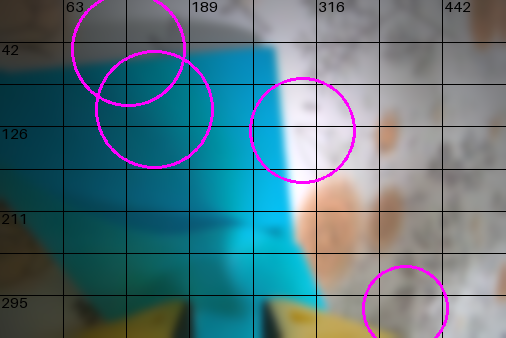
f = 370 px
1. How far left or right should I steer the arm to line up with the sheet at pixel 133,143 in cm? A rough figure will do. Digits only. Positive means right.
-2
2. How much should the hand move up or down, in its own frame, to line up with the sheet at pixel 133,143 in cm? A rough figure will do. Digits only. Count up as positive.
4
